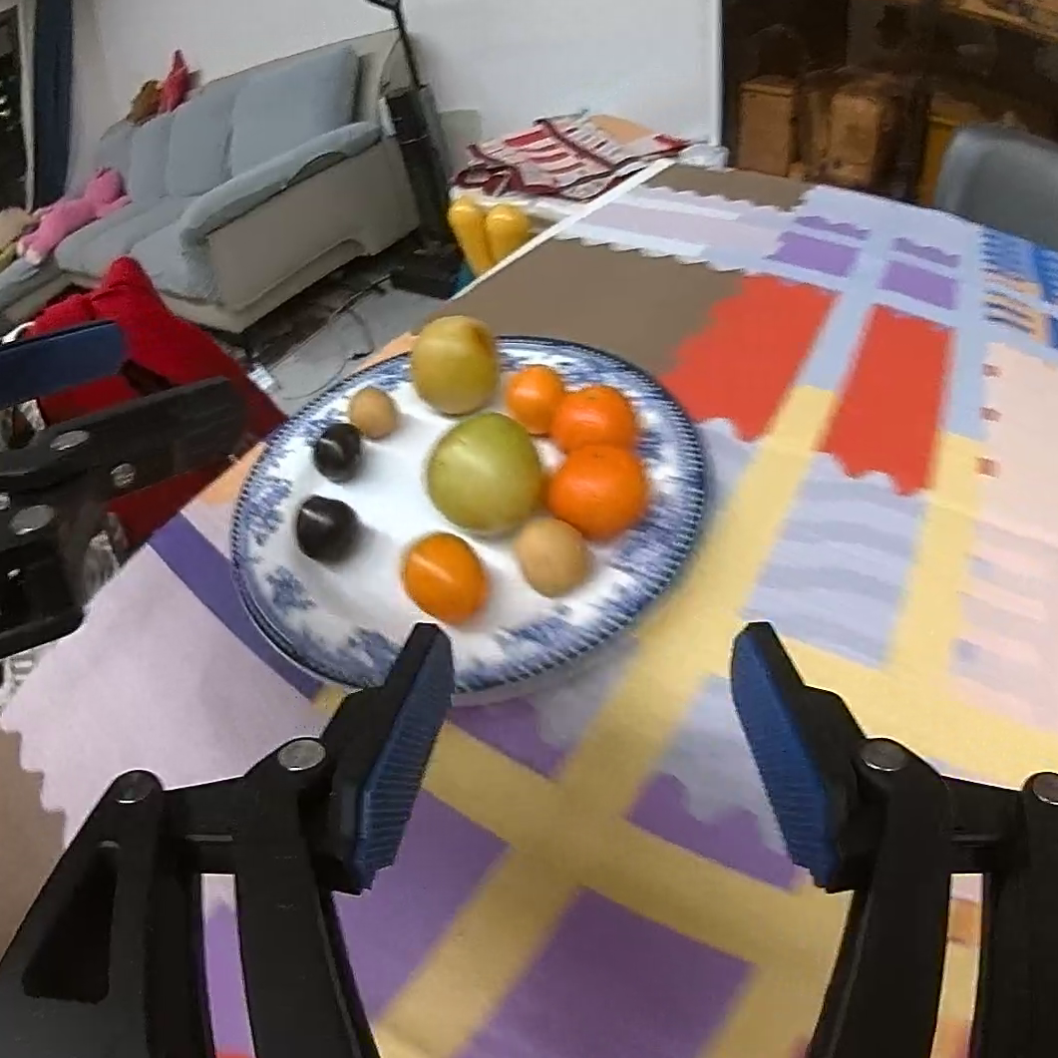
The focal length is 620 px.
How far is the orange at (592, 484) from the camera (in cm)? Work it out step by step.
Real size: about 3.6 cm
Opposite edges: (562, 464), (641, 516)
Size in the image = sqrt((641 - 562)^2 + (516 - 464)^2) = 95 px
Depth = focal length * real size / size in the image = 620 * 3.6 / 95 = 23.5 cm
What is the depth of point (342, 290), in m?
2.001
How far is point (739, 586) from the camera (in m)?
0.232
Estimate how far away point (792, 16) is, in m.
0.973
